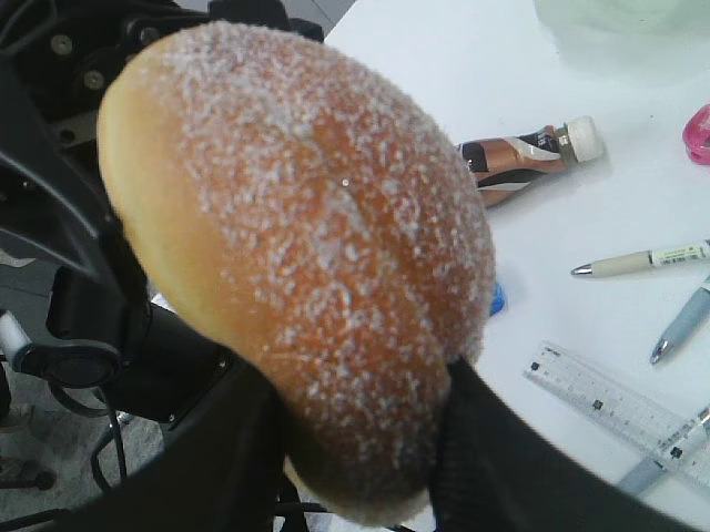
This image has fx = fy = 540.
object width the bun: 79 mm
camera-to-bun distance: 82 mm
